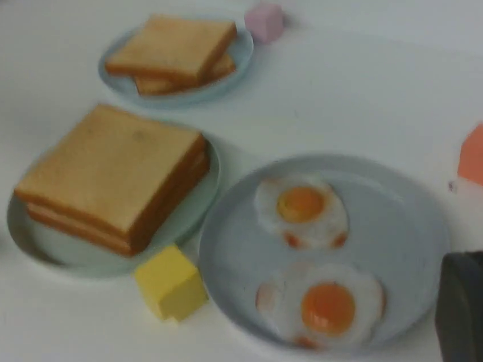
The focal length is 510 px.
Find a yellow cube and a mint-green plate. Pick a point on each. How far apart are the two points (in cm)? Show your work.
Yellow cube: pixel (167, 277), depth ≈ 36.3 cm
Mint-green plate: pixel (56, 250), depth ≈ 43.4 cm
Gap in the image plane ≈ 10.7 cm
Depth gap = 43.4 − 36.3 = 7.1 cm
Straight-line distance = √(gap in the image plane² + depth gap²) = √(10.7² + 7.1²) = 12.8 cm
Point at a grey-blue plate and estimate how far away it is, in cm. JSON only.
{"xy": [397, 243], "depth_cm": 40.1}
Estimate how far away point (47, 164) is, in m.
0.452
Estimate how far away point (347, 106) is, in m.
0.540
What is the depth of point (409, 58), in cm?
59.1
